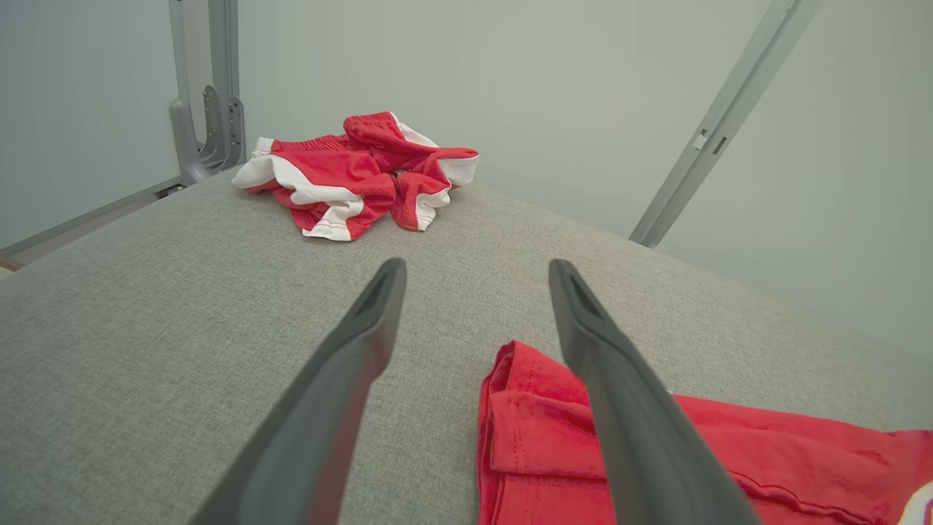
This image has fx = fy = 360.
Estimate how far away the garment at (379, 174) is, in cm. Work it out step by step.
Actual span ≈ 21.1 cm
Edges: (251, 192), (477, 161)
Span in the image = √((477 − 251)² + (192 − 161)²) = 228 px
Depth = focal length × actual span / span in the image = 360 × 21.1 / 228 = 33.3 cm
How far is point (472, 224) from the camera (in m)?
0.367
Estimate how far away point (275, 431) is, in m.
0.060
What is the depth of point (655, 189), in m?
0.701
